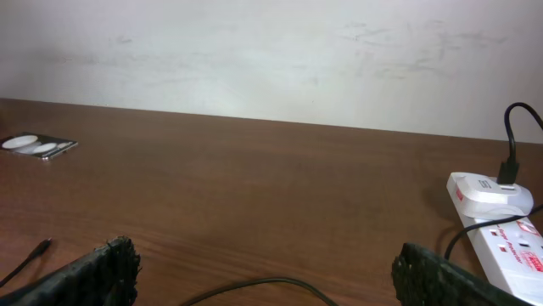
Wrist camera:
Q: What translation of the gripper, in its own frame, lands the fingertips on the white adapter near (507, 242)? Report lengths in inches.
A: 9.7 to the right, 5.2 down, 5.8 forward
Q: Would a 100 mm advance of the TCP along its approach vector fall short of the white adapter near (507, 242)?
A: yes
